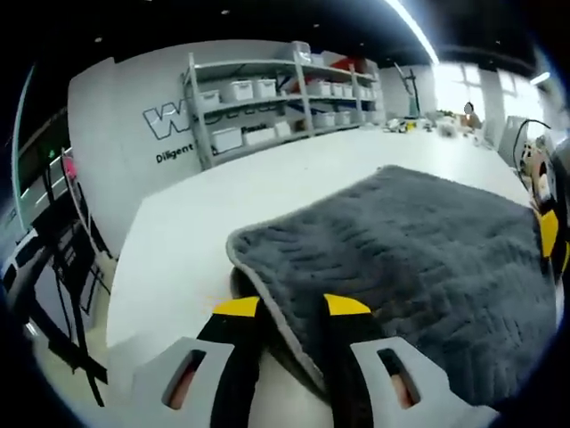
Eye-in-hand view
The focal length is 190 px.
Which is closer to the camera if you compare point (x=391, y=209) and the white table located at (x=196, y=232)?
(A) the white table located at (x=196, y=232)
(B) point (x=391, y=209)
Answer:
(B) point (x=391, y=209)
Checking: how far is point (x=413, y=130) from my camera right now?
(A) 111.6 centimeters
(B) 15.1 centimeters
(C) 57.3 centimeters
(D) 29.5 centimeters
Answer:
(A) 111.6 centimeters
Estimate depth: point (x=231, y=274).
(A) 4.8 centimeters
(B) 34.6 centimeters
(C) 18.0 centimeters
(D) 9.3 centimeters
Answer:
(C) 18.0 centimeters
